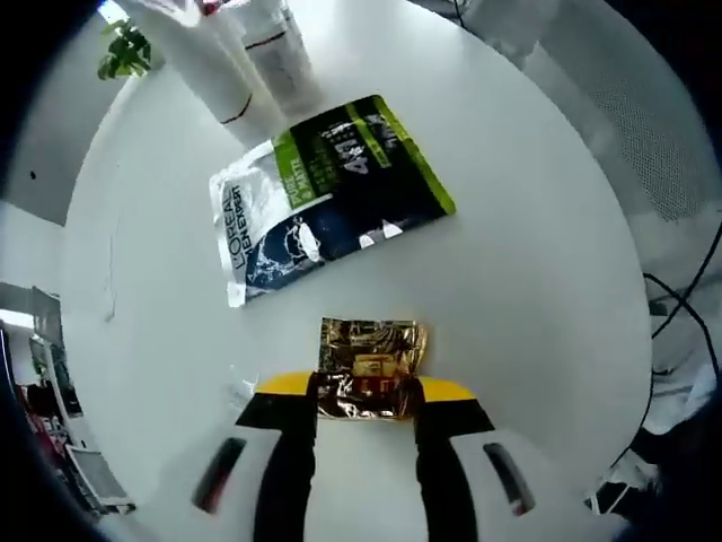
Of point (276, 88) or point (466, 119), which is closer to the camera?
point (276, 88)

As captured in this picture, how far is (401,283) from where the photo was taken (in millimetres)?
137

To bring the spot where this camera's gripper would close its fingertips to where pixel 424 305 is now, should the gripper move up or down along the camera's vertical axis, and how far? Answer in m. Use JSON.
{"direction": "up", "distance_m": 0.031}

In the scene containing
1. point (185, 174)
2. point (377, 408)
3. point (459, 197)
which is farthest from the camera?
point (185, 174)

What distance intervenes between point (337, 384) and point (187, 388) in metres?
0.14

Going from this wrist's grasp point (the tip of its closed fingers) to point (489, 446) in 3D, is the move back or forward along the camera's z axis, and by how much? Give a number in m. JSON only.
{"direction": "back", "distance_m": 0.074}

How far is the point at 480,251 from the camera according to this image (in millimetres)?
135

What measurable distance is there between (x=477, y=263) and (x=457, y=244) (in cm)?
1.7

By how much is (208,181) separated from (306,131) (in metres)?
0.10

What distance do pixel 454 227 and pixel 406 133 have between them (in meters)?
0.08

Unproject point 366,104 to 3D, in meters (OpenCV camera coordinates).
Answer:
(0.000, -0.133, 0.157)

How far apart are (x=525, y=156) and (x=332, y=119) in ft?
0.51

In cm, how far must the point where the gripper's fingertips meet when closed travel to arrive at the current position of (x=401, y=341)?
2.5

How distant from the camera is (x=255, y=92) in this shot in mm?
135

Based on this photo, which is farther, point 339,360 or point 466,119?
point 466,119

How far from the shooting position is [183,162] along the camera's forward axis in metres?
0.17

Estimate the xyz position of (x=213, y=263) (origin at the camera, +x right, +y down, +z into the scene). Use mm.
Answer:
(-113, -6, 151)

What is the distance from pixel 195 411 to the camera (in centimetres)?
13.7

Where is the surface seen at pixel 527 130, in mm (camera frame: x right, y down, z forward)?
(141, -123, 144)

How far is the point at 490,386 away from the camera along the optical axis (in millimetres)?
123

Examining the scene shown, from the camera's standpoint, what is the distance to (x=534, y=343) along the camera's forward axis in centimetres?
12.3

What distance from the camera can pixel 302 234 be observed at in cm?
14.2

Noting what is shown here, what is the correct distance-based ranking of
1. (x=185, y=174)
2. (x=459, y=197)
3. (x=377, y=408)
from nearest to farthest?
(x=377, y=408) → (x=459, y=197) → (x=185, y=174)

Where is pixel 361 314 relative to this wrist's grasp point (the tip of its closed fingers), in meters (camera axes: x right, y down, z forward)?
(0.000, -0.026, 0.012)

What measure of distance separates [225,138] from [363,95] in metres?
0.13

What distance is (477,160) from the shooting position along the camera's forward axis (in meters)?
0.14
